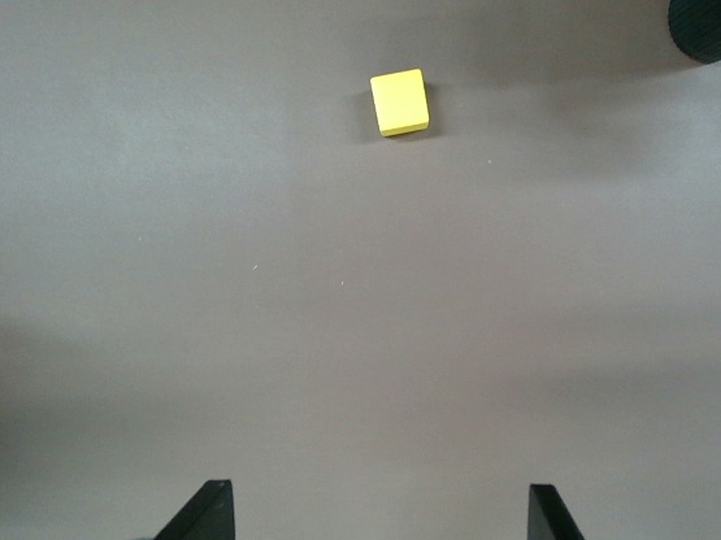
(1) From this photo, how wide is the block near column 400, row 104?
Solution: Around 5.1 centimeters
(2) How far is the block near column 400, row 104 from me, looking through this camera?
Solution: Around 48.3 centimeters
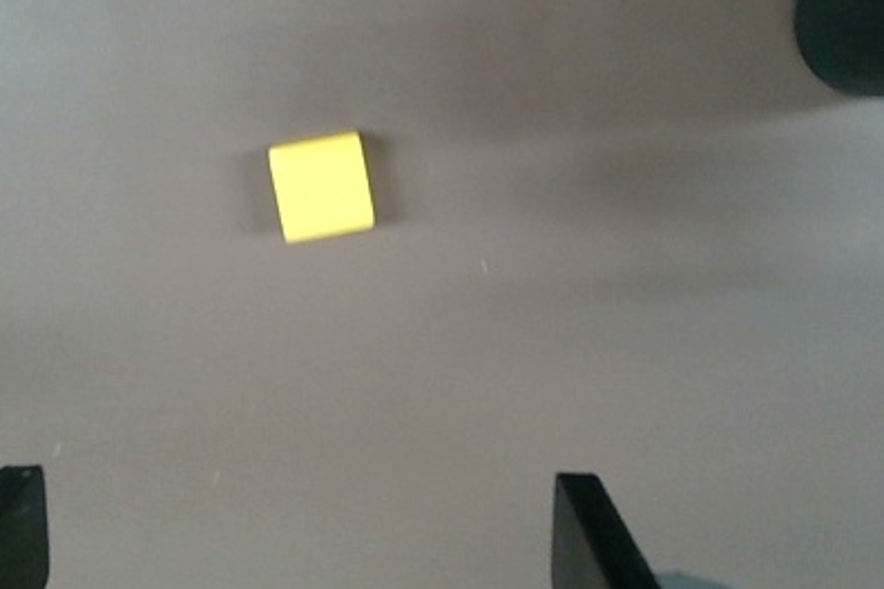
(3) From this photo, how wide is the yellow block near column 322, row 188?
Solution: Around 5.1 centimeters
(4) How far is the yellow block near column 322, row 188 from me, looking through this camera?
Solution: Around 46.3 centimeters
